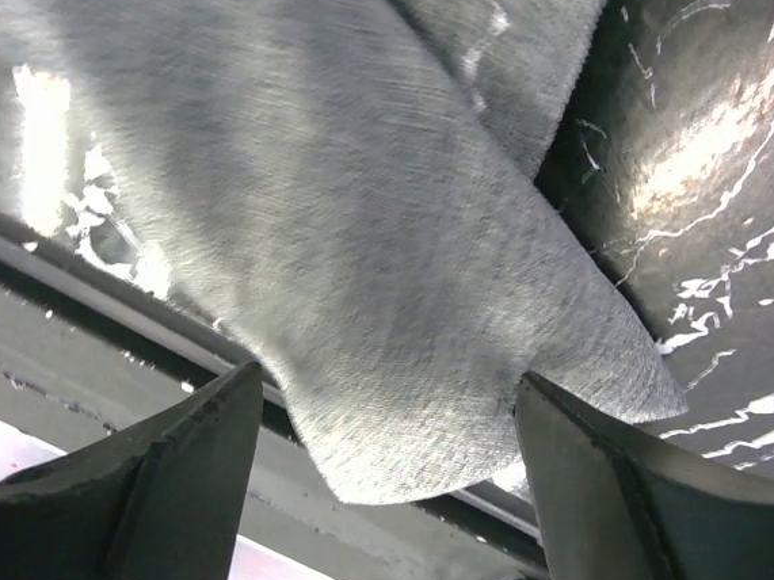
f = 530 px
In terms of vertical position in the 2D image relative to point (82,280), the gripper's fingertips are further down.
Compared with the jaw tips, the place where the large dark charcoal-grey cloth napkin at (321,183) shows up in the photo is higher.
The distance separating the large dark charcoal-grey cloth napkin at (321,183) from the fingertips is 57 mm.
